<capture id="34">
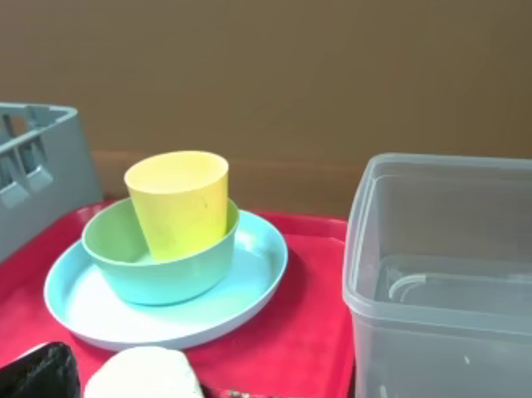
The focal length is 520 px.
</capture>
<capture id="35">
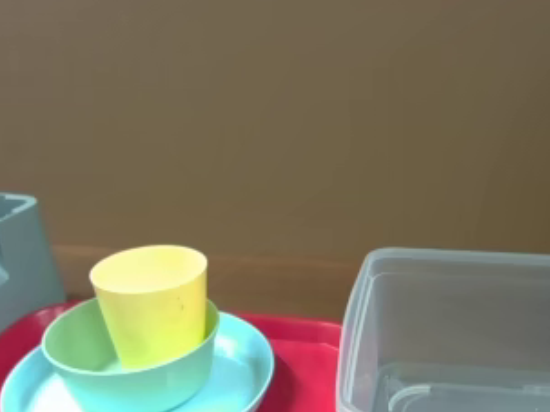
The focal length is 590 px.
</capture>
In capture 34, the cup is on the left.
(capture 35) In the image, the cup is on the left.
